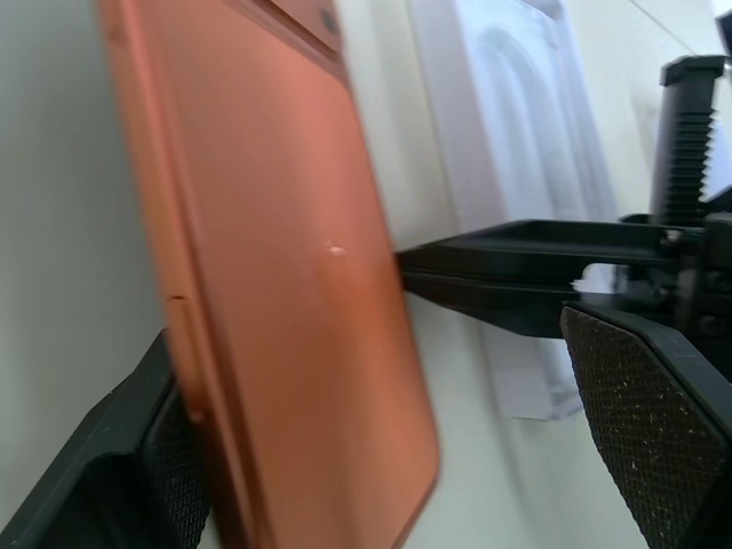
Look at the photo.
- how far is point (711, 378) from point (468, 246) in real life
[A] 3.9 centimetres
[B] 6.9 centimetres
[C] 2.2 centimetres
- [B] 6.9 centimetres
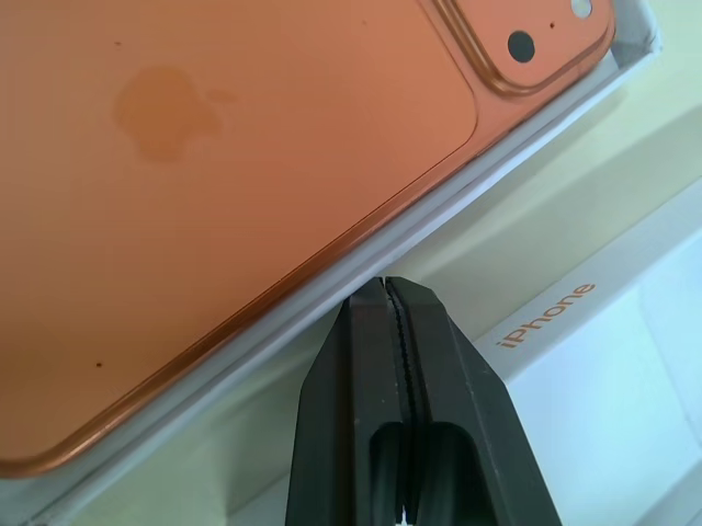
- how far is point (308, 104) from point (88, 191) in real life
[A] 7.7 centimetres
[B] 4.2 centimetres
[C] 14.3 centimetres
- [B] 4.2 centimetres
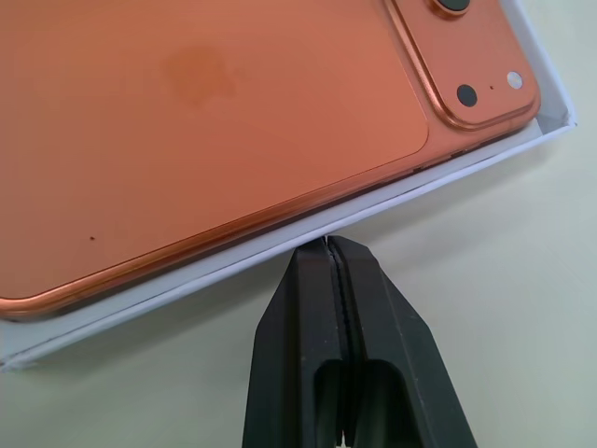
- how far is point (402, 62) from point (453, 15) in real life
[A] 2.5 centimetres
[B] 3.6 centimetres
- [A] 2.5 centimetres
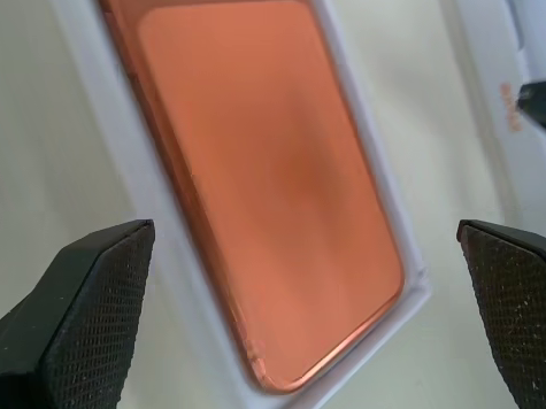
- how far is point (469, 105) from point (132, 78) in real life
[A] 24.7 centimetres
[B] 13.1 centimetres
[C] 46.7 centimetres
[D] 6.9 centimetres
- [A] 24.7 centimetres
